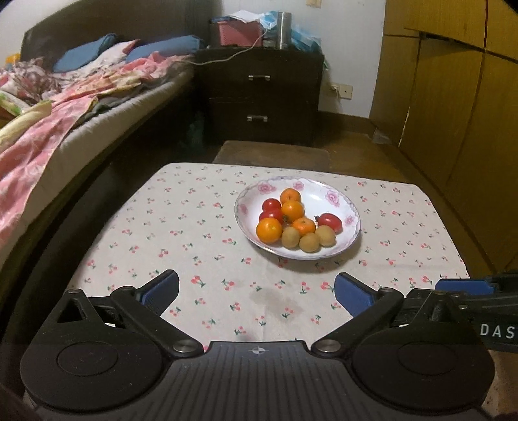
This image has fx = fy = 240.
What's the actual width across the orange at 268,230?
approx. 1.3 in

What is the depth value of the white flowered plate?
approx. 16.0 in

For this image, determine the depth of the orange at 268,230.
approx. 12.3 in

